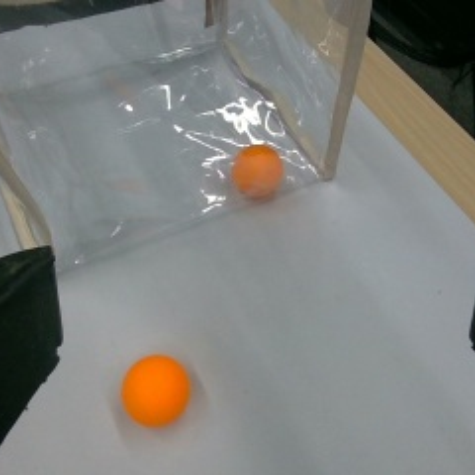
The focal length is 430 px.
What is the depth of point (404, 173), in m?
0.379
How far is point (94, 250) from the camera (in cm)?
31.5
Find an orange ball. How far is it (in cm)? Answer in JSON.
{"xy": [155, 384], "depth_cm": 23.6}
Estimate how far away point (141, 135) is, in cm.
37.4
